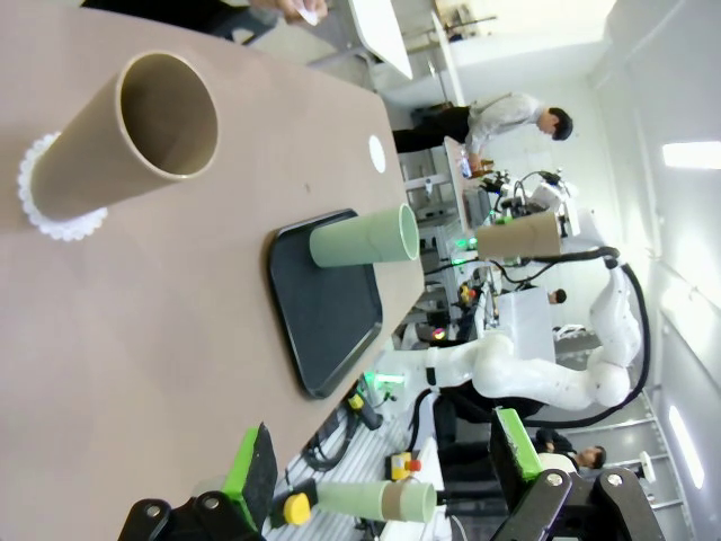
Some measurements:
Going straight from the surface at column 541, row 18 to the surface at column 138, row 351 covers 178 in.
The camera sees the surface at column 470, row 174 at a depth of 102 in.
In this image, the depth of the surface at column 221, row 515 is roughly 3 in.
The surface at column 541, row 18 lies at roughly 131 in from the camera.
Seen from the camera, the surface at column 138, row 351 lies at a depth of 13 in.
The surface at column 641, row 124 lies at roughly 127 in from the camera.
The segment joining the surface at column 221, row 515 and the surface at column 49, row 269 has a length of 11 in.
